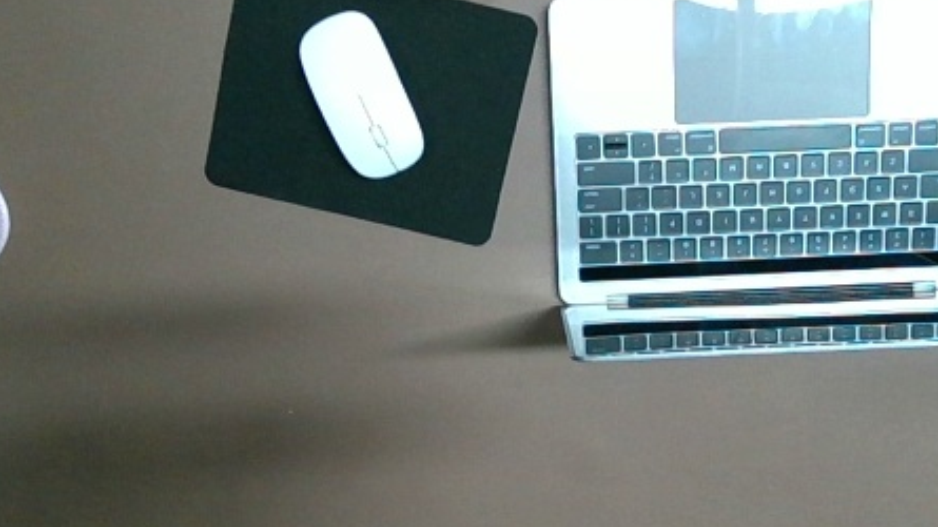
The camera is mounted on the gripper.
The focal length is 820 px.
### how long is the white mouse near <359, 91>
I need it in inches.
It comes to about 4.4 inches.

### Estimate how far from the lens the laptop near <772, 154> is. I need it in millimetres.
That's 564 millimetres.

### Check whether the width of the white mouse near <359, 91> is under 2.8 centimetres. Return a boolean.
False

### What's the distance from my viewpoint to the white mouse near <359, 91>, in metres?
Maybe 0.543 metres.

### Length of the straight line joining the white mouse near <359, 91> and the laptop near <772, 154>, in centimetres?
approx 28.5 centimetres

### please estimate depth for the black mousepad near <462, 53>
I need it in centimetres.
Close to 56.1 centimetres.

